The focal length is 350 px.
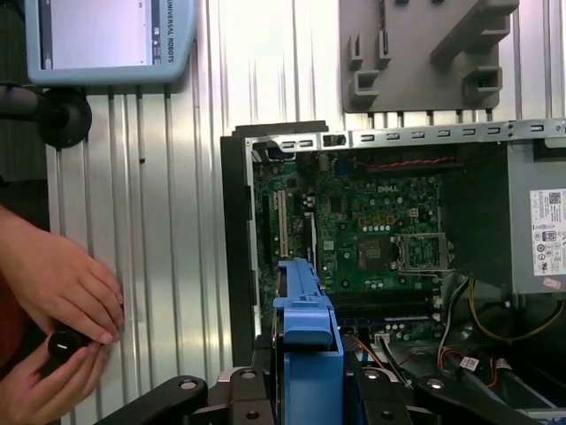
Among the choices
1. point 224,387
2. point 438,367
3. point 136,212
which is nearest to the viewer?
point 224,387

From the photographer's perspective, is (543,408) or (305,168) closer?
(543,408)

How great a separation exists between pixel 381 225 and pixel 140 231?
331 millimetres

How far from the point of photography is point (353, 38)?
44.4 cm

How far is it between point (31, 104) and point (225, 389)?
46.1cm

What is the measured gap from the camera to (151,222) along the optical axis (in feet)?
1.61

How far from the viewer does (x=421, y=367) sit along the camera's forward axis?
0.46 metres

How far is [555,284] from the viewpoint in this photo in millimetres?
316

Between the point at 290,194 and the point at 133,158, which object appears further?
the point at 133,158

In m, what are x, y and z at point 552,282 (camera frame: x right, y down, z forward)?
(0.247, 0.059, 0.316)

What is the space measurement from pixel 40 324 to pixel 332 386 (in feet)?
1.59

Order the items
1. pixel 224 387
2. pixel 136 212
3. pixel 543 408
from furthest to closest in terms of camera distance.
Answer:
pixel 136 212, pixel 543 408, pixel 224 387

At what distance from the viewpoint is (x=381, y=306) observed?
18.05 inches

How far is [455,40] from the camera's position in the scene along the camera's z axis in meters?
0.41

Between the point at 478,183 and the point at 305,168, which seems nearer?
the point at 478,183

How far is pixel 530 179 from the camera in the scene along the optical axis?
0.32 metres

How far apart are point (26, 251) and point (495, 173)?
55.6 centimetres

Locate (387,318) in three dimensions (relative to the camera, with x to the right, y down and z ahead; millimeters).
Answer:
(138, 131, 455)

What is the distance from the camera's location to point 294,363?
0.12 metres

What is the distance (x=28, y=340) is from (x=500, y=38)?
765mm

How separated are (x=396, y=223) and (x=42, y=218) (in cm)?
50.0

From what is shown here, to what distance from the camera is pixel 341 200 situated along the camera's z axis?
46.3cm

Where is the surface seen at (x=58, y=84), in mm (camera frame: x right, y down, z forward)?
(-296, -177, 460)
